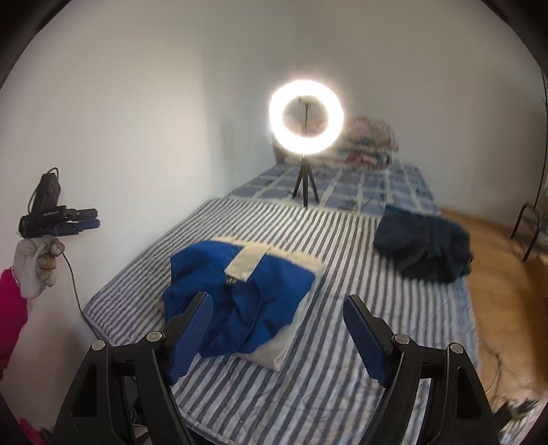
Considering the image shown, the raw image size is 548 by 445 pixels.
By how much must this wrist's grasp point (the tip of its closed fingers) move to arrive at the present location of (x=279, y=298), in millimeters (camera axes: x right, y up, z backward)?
(5, -77, -252)

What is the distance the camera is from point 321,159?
49.22 inches

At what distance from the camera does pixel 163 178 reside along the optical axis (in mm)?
663

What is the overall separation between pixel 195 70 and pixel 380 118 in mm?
1334

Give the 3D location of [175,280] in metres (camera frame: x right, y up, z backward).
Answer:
(-0.231, -0.098, -0.436)

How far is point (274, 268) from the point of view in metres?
0.446

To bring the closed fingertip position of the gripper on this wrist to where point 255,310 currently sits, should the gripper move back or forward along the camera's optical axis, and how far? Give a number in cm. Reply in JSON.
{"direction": "forward", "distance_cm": 22.9}

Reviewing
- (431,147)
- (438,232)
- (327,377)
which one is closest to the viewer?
(327,377)

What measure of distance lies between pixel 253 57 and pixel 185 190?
0.869 metres

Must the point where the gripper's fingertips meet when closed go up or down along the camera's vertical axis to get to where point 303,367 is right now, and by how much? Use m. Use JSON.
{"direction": "down", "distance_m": 0.189}

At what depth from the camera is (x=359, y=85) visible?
1.200 metres

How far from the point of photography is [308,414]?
0.236 metres

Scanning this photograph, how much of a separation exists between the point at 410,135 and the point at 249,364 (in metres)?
1.736

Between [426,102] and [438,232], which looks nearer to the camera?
[438,232]

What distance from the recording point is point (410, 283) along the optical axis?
1.440 ft

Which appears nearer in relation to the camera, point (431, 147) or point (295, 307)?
point (295, 307)

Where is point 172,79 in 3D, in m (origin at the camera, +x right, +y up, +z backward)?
(-0.380, 0.578, -0.538)

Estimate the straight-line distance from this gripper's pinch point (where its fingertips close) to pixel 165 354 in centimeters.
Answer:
7.9

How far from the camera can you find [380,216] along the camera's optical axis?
0.732 metres

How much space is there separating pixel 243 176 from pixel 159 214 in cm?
55.5

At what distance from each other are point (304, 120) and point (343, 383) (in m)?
0.803

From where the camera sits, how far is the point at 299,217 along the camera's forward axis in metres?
0.747

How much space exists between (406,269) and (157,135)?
872 mm

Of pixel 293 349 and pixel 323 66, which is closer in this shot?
pixel 293 349

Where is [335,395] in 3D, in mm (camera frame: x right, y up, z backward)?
(95, -254, -259)

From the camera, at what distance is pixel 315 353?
1.093 feet

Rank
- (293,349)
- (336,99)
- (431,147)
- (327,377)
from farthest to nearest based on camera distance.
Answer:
(431,147)
(336,99)
(293,349)
(327,377)
